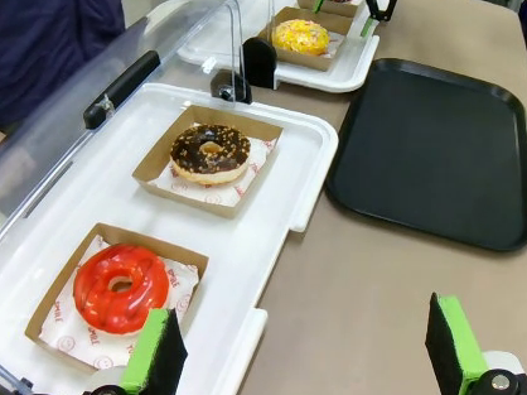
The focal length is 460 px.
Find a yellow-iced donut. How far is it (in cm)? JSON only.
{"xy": [301, 35], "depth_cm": 71.2}
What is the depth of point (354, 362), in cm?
38.4
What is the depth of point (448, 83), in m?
0.69
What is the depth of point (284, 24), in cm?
73.6
